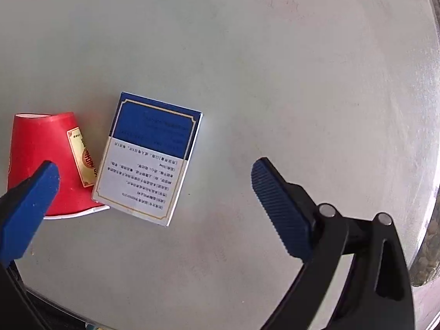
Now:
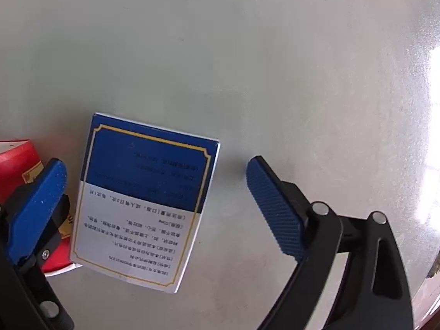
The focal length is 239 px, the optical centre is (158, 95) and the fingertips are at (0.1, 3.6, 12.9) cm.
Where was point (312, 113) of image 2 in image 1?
[273, 101]
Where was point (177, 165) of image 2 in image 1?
[173, 126]
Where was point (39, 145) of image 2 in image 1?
[75, 116]
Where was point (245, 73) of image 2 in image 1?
[225, 70]
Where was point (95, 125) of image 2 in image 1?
[122, 99]
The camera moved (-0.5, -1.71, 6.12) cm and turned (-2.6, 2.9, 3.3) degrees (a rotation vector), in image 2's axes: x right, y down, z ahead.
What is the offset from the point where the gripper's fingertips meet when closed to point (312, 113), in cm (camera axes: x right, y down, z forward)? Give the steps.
In image 1: (273, 101)
Lens distortion: too large to triangulate
Estimated depth ~ 11.0 cm
Right of the camera ~ 8.4 cm
Down from the camera ~ 1.0 cm
Offset = (right, down, depth) - fingertips = (8.4, 1.0, 11.0) - (0.1, 3.6, 12.9) = (8.3, -2.6, -1.9) cm
Is that point where the fingertips would close? no
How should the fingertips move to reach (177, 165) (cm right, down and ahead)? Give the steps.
In image 1: (173, 126)
Lens distortion: small
Without the rotation = (173, 126) rotated by (2.6, -2.9, -3.3) degrees = (162, 114)
Shift in y = 114 - 165 = -51 px
Pixels from centre = 114 - 95 = 19 px
Depth = (focal length * move down - pixels from centre * move ahead) / shift = (239 * (-1.71) - 19 * 6.12) / (-51) = (-408.69 - 116.28) / (-51) = -524.97 / (-51) = 10.3 cm
Right of the camera = (x - centre x) * depth / focal length = (177 - 158) * 10.3 / 239 = 0.8 cm
Down from the camera = (y - centre y) * depth / focal length = (165 - 95) * 10.3 / 239 = 3.0 cm
Offset = (right, down, depth) - fingertips = (0.8, 3.0, 10.3) - (0.1, 3.6, 12.9) = (0.7, -0.6, -2.6) cm
Is that point where the fingertips would close? maybe
